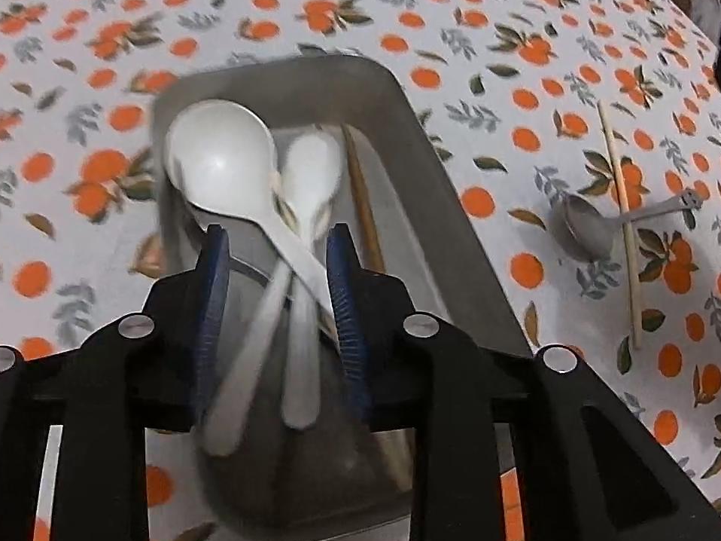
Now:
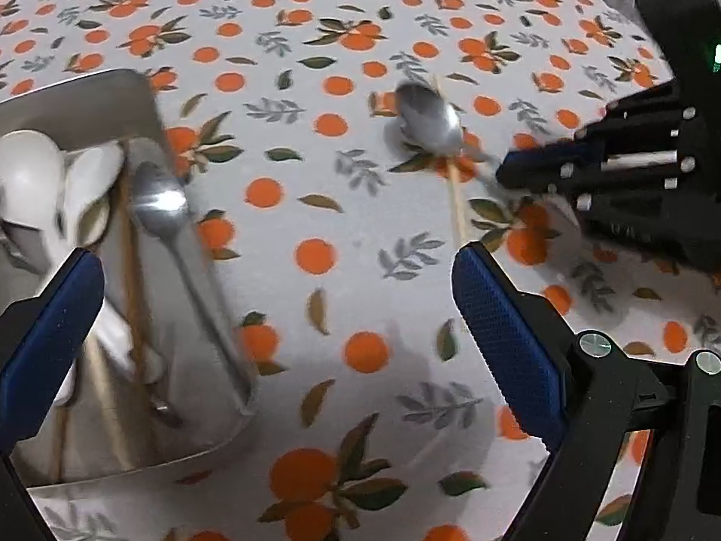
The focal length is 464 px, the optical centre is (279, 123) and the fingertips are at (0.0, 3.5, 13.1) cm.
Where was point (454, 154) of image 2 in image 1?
[625, 183]
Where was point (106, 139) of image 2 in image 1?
[304, 123]
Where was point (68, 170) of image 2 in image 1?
[284, 156]
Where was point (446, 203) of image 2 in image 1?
[621, 230]
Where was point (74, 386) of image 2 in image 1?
[320, 407]
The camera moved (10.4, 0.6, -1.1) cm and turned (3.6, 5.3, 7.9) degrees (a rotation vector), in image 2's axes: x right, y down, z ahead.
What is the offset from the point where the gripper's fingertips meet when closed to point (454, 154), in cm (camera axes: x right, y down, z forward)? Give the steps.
Match in image 1: (625, 183)
Lens distortion: too large to triangulate
Depth ~ 25.2 cm
Right of the camera ~ 10.1 cm
Down from the camera ~ 1.8 cm
Offset = (right, down, depth) - fingertips = (10.1, 1.8, 25.2) - (0.0, 3.5, 13.1) = (10.1, -1.7, 12.1) cm
If I closed now, would that point be between the fingertips? no
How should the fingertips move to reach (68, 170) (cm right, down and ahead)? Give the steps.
Match in image 1: (284, 156)
Lens distortion: too large to triangulate
Depth ~ 24.2 cm
Right of the camera ~ -11.9 cm
Down from the camera ~ 2.7 cm
Offset = (right, down, depth) - fingertips = (-11.9, 2.7, 24.2) - (0.0, 3.5, 13.1) = (-11.9, -0.8, 11.1) cm
If I closed now, would that point be between the fingertips? no
